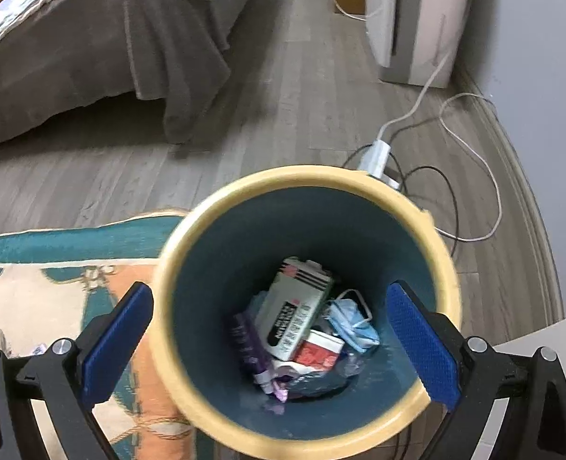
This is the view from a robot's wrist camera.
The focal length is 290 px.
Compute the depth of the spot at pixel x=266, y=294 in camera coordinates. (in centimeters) The depth is 40.0 cm.
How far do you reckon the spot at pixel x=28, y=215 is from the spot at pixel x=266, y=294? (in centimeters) Straight line: 80.4 cm.
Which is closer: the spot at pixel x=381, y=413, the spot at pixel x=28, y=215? The spot at pixel x=381, y=413, I think.
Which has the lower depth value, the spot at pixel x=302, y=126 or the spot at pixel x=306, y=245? The spot at pixel x=306, y=245, I think.
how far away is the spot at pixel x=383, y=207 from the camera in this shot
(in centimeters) It's about 26.0 cm away.
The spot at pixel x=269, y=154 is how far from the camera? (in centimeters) Looks like 65.0 cm.
